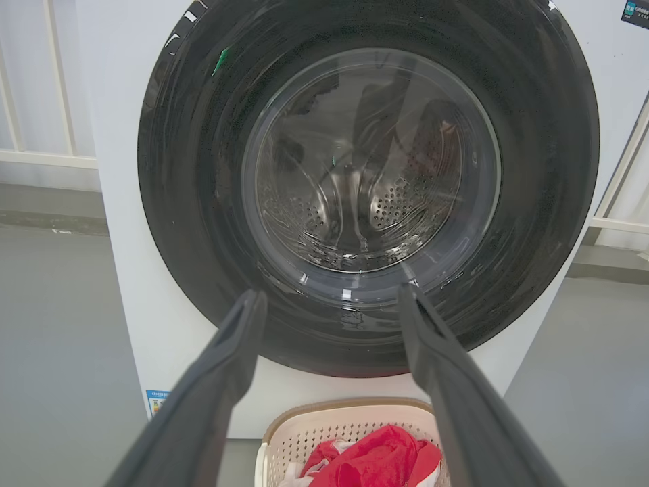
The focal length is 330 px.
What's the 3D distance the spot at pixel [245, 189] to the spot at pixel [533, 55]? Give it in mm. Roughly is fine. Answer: 300 millimeters
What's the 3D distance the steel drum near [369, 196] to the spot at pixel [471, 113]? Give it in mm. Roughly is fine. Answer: 141 millimeters
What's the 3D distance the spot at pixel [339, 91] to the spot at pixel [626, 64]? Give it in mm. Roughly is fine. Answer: 299 millimeters
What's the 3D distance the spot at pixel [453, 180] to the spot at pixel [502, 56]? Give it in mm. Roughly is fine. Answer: 138 millimeters
